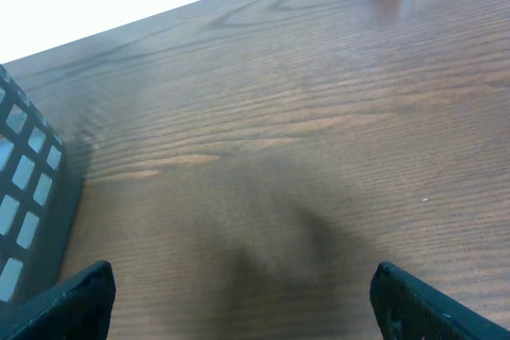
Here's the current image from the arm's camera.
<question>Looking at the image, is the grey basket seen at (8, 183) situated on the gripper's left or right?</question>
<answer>Left</answer>
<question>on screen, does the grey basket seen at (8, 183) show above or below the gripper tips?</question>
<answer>Above</answer>
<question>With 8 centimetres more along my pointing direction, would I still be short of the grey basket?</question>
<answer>Yes</answer>
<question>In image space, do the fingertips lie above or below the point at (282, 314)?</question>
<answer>Above</answer>
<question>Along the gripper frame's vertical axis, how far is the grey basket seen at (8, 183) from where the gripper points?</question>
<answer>Down by 2.7 centimetres</answer>
